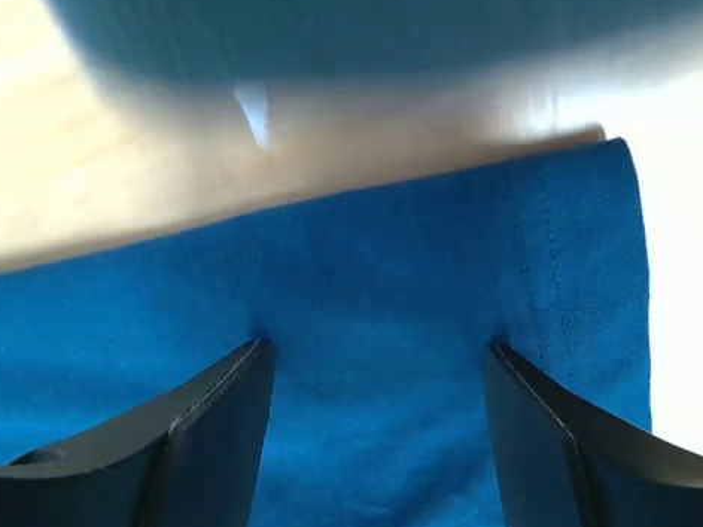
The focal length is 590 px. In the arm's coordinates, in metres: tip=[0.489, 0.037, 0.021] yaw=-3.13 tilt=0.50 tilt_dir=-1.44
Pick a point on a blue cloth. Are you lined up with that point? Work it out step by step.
Blue cloth: at (380, 291)
Where the gripper would land: (374, 356)
Offset right in the picture ≈ 0.001 m
Offset up in the picture ≈ 0.019 m
Picture right, in the arm's axes = (cos(yaw), sin(yaw)) = (cos(-3.13), sin(-3.13)) = (-1.000, -0.012)
Picture up, in the arm's axes = (-sin(yaw), cos(yaw)) = (0.012, -1.000)
Move = offset right * picture right + offset up * picture up = 0.001 * (-1.000, -0.012) + 0.019 * (0.012, -1.000) = (-0.001, -0.019) m
New position = tip + move = (0.489, 0.037) + (-0.001, -0.019) = (0.488, 0.018) m
Distance to move = sqrt((-0.001)^2 + (-0.019)^2) = 0.019 m
Lined up (within 0.02 m)? 0.019 < 0.02, so yes
